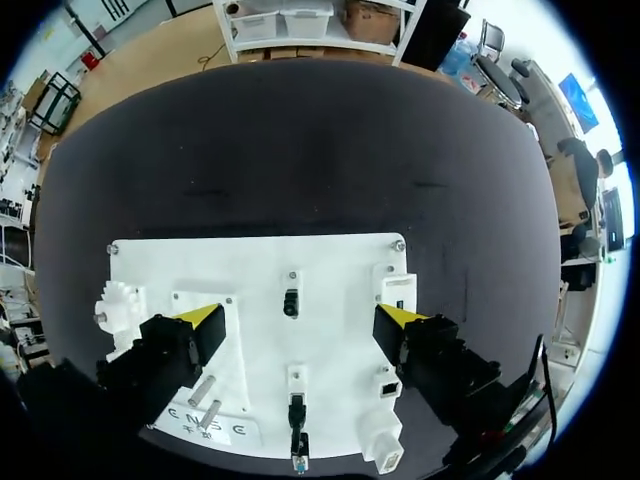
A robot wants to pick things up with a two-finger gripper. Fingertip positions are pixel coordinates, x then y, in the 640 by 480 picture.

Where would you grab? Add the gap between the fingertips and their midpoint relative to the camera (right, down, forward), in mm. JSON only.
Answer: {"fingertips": [[271, 304], [313, 302]], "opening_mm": 32, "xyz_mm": [-12, 52, 152]}

